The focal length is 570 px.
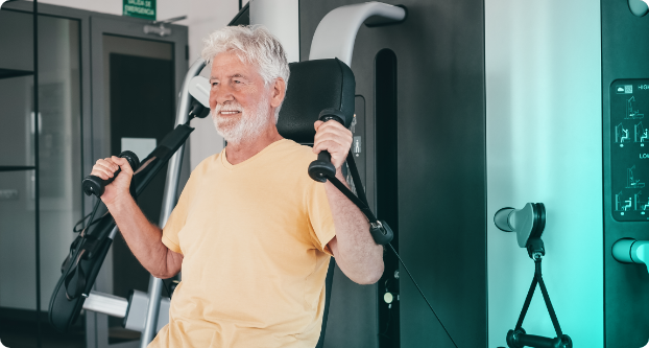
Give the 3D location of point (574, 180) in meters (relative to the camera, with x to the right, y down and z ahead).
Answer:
(0.60, 0.02, 1.36)

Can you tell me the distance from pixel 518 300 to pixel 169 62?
128 inches

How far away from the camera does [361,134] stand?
5.55 ft

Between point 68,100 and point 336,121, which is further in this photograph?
point 68,100

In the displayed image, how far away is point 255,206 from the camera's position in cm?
129

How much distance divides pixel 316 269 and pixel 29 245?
2744 millimetres

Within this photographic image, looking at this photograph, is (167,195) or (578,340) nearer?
(578,340)

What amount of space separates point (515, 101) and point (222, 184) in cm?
74

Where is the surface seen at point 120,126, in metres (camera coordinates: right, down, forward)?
(-1.34, -0.31, 3.73)

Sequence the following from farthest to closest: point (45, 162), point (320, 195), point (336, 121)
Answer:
point (45, 162), point (320, 195), point (336, 121)

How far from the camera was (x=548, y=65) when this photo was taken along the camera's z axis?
1.37 meters

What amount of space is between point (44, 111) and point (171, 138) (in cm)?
242

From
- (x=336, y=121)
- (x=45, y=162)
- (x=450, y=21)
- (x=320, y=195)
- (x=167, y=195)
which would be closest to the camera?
(x=336, y=121)

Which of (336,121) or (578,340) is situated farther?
(578,340)

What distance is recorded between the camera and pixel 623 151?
1.36 meters

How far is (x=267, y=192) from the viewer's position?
1.29 meters

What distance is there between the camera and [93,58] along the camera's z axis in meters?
3.56

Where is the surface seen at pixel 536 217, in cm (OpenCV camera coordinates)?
(48, 10, 129)

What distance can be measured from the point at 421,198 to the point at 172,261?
693 mm

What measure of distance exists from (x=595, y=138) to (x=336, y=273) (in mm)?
821

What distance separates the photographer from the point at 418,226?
1.57 metres

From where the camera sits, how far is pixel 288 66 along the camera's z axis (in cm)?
141

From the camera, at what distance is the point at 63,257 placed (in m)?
3.57
